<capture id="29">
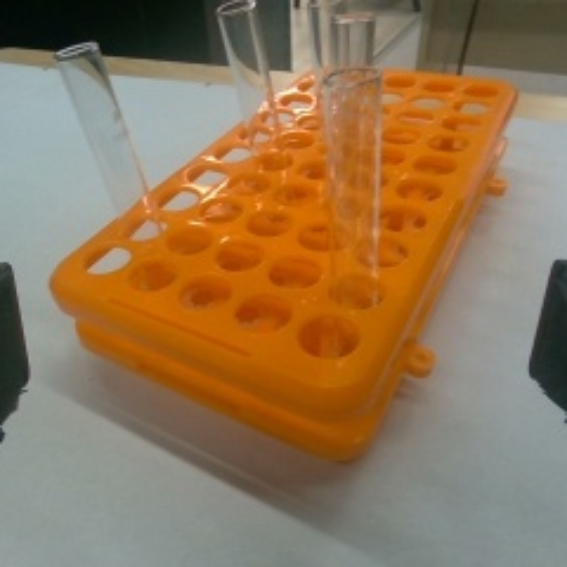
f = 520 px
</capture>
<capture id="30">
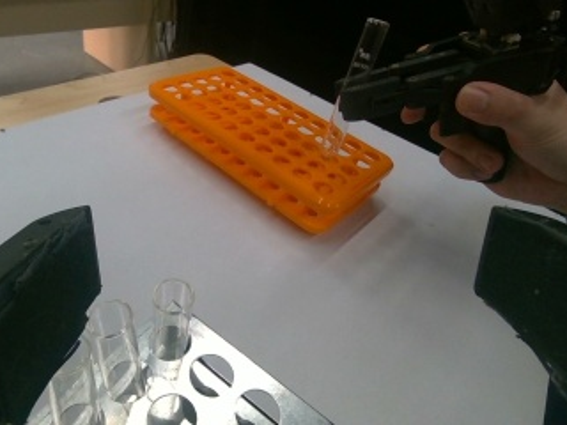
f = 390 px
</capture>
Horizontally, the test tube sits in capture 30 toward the right.
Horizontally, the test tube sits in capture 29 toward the left.
